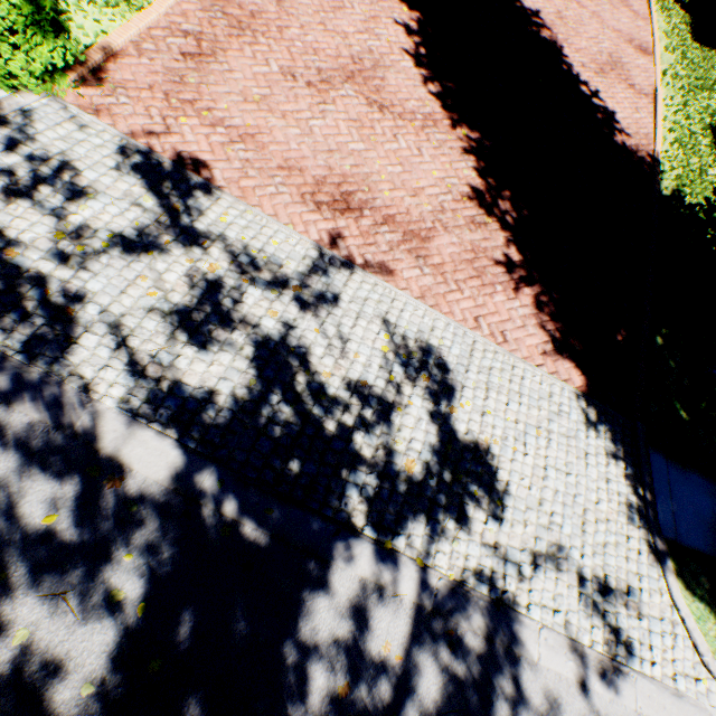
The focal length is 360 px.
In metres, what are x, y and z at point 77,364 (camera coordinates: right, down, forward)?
(-2.83, 0.06, 3.62)

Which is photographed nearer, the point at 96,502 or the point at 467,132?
the point at 96,502

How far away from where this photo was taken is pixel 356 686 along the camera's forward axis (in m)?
3.29

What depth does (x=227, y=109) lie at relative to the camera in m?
5.60

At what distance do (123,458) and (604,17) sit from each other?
16.4 metres

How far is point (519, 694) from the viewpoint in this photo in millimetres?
3686

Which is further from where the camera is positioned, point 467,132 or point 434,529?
point 467,132

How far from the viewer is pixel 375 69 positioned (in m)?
6.83

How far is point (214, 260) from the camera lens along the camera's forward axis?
180 inches

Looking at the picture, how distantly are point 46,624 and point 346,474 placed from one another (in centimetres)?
273

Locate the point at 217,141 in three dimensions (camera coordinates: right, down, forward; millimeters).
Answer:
(-2106, -3248, 5371)

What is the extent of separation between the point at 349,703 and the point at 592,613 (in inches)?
120

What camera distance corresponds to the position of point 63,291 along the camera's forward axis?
3832 millimetres

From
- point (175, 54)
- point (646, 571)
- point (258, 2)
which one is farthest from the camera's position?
point (258, 2)

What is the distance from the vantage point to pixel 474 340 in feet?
18.0

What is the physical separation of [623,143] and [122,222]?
10550mm

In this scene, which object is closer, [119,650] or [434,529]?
[119,650]

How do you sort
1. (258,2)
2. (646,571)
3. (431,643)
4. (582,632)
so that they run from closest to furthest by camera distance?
1. (431,643)
2. (582,632)
3. (646,571)
4. (258,2)

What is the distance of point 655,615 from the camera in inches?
178

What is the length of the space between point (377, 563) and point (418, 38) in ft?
31.7

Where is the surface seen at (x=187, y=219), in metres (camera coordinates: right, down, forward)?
(-2.24, -1.81, 4.70)

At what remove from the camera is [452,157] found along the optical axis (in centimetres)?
666

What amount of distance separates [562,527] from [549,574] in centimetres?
61
